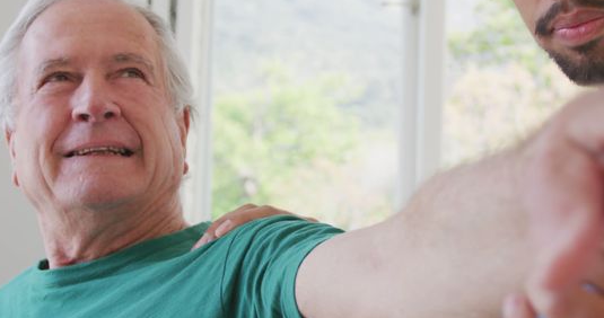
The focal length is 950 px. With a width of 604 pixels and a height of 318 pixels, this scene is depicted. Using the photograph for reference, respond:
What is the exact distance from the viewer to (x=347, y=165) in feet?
9.29

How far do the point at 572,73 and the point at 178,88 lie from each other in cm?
58

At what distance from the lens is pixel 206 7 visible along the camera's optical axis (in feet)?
8.26

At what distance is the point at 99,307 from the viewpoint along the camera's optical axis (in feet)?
3.75

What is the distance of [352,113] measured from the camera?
2.84 m

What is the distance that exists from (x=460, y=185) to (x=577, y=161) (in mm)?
190

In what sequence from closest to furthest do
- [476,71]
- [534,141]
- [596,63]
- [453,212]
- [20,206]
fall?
[534,141] < [453,212] < [596,63] < [20,206] < [476,71]

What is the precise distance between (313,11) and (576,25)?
5.84 feet

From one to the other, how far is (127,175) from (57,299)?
0.18 m

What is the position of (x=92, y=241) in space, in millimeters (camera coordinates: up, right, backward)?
(-113, -285, -1302)

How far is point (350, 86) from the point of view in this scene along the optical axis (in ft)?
9.33

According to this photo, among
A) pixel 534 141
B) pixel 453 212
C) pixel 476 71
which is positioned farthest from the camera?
pixel 476 71

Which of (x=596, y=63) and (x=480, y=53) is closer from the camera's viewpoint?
(x=596, y=63)

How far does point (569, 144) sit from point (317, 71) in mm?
2478

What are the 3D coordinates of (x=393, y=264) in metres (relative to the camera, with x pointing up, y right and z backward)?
(-0.07, 0.06, -0.65)

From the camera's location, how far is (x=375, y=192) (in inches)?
111

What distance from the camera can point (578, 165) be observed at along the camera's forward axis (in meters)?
0.37

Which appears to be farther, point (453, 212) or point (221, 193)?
point (221, 193)

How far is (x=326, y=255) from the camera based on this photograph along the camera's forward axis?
773 millimetres

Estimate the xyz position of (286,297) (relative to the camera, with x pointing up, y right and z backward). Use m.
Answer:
(-0.12, -0.01, -0.85)

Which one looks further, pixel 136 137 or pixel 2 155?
pixel 2 155

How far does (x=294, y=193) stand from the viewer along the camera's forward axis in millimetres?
2829

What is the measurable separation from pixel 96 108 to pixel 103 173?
0.29 feet
